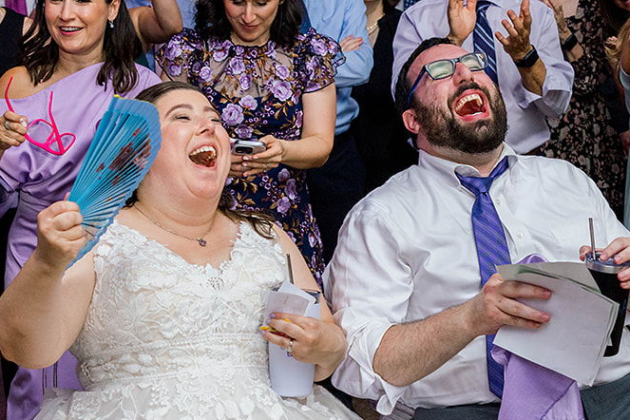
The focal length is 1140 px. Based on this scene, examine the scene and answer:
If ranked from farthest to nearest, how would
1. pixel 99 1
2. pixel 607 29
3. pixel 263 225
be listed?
1. pixel 607 29
2. pixel 99 1
3. pixel 263 225

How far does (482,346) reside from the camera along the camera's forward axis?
91.1 inches

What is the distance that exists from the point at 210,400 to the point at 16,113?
108 centimetres

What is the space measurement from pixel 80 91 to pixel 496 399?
52.5 inches

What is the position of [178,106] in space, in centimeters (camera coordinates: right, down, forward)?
(-26, -20, 226)

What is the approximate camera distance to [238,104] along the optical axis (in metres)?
3.16

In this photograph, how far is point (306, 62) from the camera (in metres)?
3.23

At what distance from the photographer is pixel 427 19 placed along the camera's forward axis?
401cm

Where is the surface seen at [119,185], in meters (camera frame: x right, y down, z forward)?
(-0.32, -0.04, 1.95)

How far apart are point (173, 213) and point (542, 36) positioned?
2.17 m

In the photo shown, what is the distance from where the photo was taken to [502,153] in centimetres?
257

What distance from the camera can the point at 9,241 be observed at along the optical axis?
2.92 m

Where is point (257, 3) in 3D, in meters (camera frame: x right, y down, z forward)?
(-0.15, -0.57, 3.19)

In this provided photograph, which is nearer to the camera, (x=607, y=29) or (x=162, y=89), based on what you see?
(x=162, y=89)

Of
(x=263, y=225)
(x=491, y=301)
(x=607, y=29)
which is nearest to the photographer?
(x=491, y=301)

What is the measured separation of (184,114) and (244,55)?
0.99 meters

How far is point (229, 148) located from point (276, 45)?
40.4 inches

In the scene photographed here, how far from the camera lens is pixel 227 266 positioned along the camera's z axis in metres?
2.22

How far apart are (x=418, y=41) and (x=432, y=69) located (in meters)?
1.52

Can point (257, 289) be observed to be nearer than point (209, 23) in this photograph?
Yes

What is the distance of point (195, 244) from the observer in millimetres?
2256

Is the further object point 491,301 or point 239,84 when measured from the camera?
point 239,84

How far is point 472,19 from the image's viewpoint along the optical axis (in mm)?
3629
